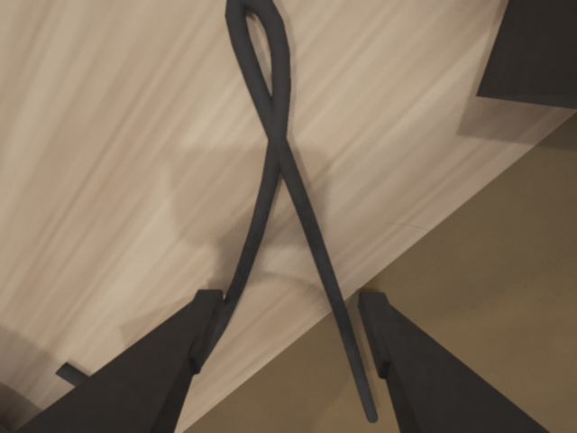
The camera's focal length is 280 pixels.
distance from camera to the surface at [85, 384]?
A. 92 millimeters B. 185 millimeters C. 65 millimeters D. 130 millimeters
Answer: C
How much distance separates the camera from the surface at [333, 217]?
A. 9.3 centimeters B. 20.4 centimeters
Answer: A
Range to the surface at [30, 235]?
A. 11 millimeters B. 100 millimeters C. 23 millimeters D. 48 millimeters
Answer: B
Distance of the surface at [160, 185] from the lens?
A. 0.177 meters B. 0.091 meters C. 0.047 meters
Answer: B
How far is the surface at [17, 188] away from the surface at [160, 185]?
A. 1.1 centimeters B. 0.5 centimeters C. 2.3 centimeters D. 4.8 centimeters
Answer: D
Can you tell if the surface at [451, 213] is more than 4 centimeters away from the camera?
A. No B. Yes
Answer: B
